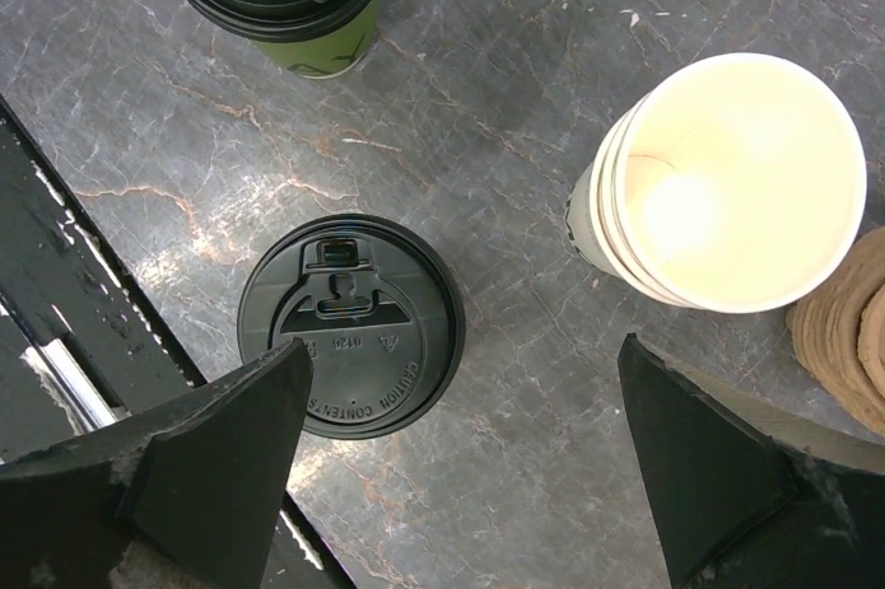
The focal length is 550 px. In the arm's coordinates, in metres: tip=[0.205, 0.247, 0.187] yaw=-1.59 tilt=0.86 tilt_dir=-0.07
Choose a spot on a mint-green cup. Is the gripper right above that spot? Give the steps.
Mint-green cup: at (312, 36)
Going straight down, the gripper lands at: (457, 328)
Offset right in the picture ≈ -0.058 m
Offset up in the picture ≈ 0.119 m
Picture right, in the arm's axes = (cos(yaw), sin(yaw)) = (cos(-1.59), sin(-1.59)) = (-0.019, -1.000)
Picture up, in the arm's axes = (-sin(yaw), cos(yaw)) = (1.000, -0.019)
Move = offset right * picture right + offset up * picture up = -0.058 * (-0.019, -1.000) + 0.119 * (1.000, -0.019) = (0.120, 0.056) m
New position = tip + move = (0.205, 0.247) + (0.120, 0.056) = (0.325, 0.303) m
Distance to move = sqrt(0.120^2 + 0.056^2) = 0.132 m
Lined up (within 0.02 m)? 0.132 >= 0.02, so no
